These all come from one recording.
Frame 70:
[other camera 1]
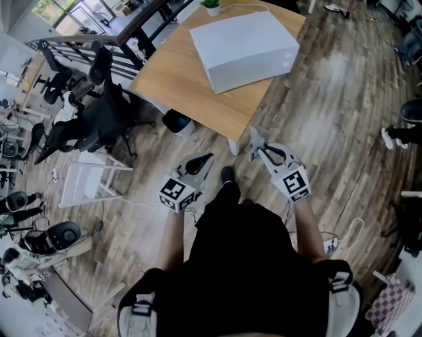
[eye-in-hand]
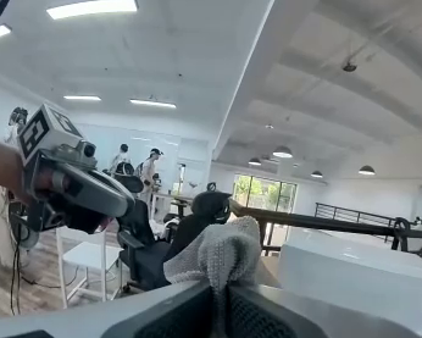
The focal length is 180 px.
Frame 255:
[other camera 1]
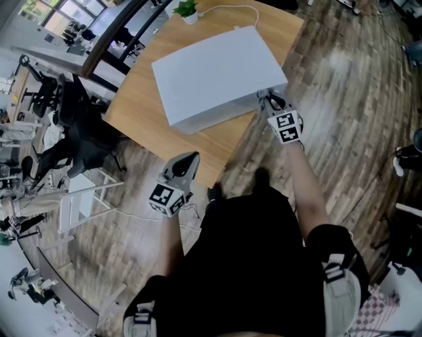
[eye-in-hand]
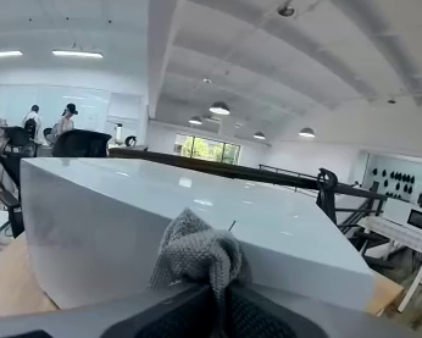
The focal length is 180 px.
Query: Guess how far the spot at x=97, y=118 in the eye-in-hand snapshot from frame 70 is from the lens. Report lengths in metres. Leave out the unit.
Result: 6.01
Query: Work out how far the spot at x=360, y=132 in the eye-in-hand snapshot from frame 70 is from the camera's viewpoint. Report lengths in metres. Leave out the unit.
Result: 4.89
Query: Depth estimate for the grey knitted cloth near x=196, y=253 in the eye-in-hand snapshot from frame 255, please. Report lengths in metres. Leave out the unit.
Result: 0.10
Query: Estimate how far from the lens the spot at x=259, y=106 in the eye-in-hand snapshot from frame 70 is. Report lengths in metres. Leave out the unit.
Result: 5.09
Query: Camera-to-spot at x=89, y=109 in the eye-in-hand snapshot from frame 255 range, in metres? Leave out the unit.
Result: 4.79
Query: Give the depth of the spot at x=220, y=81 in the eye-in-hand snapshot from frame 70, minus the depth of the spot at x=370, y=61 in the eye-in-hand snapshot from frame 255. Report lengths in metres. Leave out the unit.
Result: 1.64
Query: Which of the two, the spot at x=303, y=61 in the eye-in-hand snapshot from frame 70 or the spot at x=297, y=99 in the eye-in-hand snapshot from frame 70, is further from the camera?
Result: spot at x=297, y=99 in the eye-in-hand snapshot from frame 70
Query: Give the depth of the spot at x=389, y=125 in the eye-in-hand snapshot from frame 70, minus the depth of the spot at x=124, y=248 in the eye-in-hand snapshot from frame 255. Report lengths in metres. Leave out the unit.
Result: 3.84
